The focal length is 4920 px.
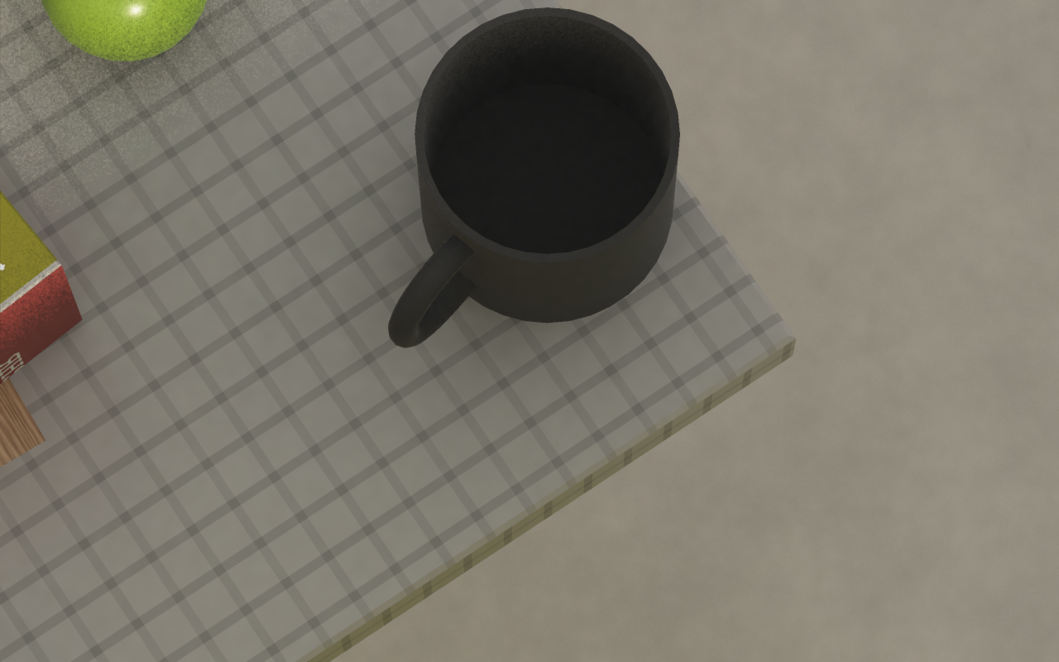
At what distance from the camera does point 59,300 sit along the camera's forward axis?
167.2 centimetres

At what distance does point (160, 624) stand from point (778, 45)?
0.873 meters

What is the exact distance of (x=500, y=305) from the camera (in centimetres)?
170.1

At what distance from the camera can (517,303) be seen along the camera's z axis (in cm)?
169.0

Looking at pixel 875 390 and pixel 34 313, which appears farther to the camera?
pixel 875 390

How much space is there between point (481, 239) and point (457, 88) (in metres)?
0.075

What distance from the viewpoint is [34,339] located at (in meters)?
1.690

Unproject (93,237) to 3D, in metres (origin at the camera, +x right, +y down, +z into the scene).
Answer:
(-0.152, -0.033, 1.720)

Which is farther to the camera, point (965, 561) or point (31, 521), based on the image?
point (965, 561)

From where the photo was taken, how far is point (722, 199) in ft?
8.093

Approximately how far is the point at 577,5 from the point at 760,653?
1.130ft

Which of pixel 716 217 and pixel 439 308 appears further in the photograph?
pixel 716 217

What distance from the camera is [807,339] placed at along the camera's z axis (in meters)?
2.449

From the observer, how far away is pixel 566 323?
1712 millimetres

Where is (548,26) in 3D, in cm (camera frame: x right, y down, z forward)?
(0.6, -10.3, 166.4)

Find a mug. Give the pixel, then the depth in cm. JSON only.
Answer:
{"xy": [540, 171], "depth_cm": 172.1}

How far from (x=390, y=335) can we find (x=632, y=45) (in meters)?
0.127

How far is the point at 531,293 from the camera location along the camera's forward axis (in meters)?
1.673
